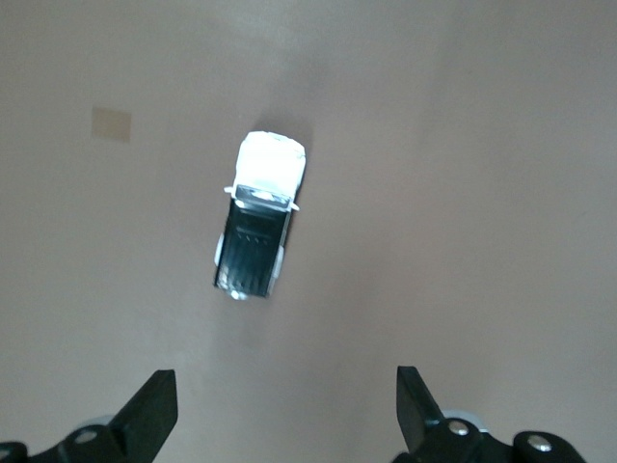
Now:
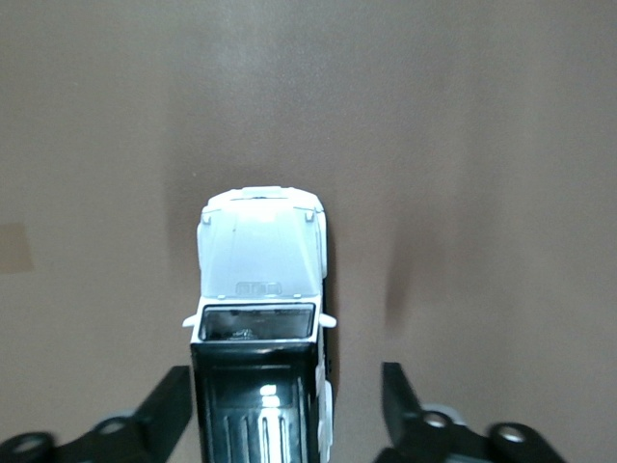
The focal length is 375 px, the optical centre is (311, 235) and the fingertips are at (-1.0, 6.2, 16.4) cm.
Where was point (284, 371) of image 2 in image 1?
[273, 218]
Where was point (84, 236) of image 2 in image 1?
[167, 132]
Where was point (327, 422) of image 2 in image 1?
[279, 262]
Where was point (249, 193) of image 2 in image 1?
[271, 135]
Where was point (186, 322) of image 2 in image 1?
[226, 189]
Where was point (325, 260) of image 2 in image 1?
[300, 181]
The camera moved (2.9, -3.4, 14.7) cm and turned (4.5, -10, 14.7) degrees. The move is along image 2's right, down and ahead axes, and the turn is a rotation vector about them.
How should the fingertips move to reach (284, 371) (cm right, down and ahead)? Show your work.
Same point in image 1: (273, 218)
Lens distortion: small
Without the rotation = (273, 218) rotated by (-4.5, 10, -14.7) degrees = (339, 249)
Shift in y = 249 - 371 = -122 px
Pixels from centre = 249 - 235 = 14 px
Depth = (focal length * move down - pixels from centre * move ahead) / shift = (375 * (-3.4) - 14 * 14.7) / (-122) = (-1275 - 205.8) / (-122) = -1480.8 / (-122) = 12.1 cm
Right of the camera = (x - centre x) * depth / focal length = (284 - 311) * 12.1 / 375 = -0.9 cm
Down from the camera = (y - centre y) * depth / focal length = (371 - 235) * 12.1 / 375 = 4.4 cm
From the fingertips = (right, down, depth) - fingertips = (-0.9, 4.4, 12.1) - (-1.0, 6.2, 16.4) = (0.1, -1.8, -4.3) cm
Would the fingertips close on that exact spot? no
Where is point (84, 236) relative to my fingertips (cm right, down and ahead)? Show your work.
Same point in image 1: (167, 132)
Lens distortion: small
Without the rotation = (167, 132) rotated by (-4.5, 10, -14.7) degrees = (223, 196)
Shift in x = 223 - 84 = 139 px
Pixels from centre = 223 - 311 = -88 px
Depth = (focal length * move right - pixels from centre * move ahead) / shift = (375 * 2.9 - (-88) * 14.7) / 139 = (1087.5 - (-1293.6)) / 139 = 2381.1 / 139 = 17.1 cm
Right of the camera: about -10.5 cm
Down from the camera: about 0.1 cm
From the fingertips = (right, down, depth) - fingertips = (-10.5, 0.1, 17.1) - (-1.0, 6.2, 16.4) = (-9.5, -6.1, 0.7) cm
Would the fingertips close on that exact spot? no
